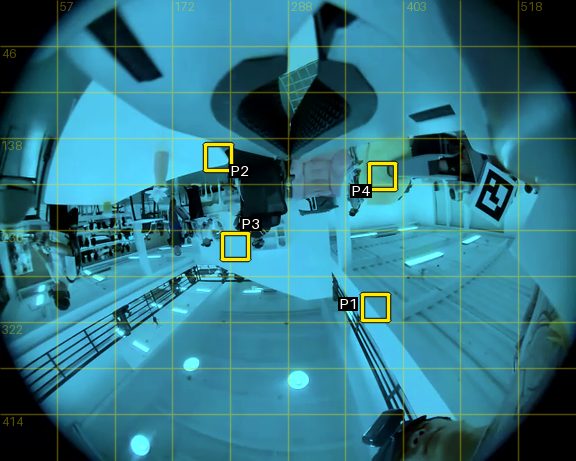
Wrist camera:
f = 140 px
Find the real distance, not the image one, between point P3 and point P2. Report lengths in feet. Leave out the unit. 11.8
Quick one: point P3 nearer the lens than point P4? nope
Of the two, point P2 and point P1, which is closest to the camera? point P2
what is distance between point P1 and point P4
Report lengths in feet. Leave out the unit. 6.5
